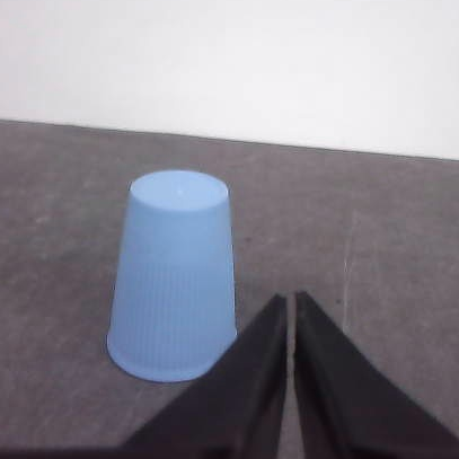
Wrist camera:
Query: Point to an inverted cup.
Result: (x=175, y=275)
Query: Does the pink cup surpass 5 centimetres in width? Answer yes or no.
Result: I don't see a pink cup.
